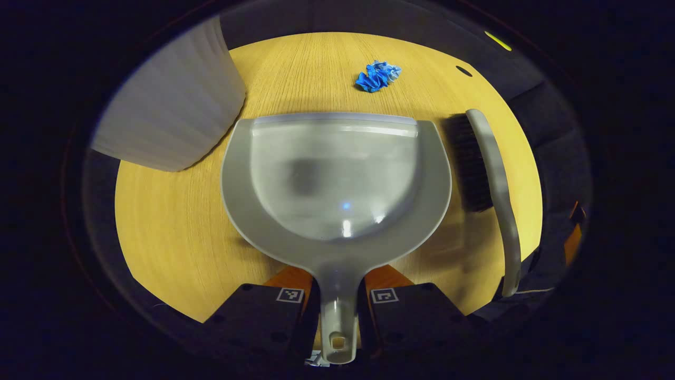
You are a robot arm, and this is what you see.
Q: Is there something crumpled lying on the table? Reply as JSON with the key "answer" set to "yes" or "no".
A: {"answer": "yes"}
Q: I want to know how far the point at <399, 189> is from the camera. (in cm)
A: Roughly 15.4 centimetres from the viewpoint.
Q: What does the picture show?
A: You are gripping a grey dustpan by its handle over a round wooden table, with a brush on the right, a crumpled blue piece of material at the back and a pale container on the left.
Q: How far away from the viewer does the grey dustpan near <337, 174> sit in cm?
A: 15.4 centimetres.
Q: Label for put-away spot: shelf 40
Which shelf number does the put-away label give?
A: The label gives shelf 40.
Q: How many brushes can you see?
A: There is one brush.
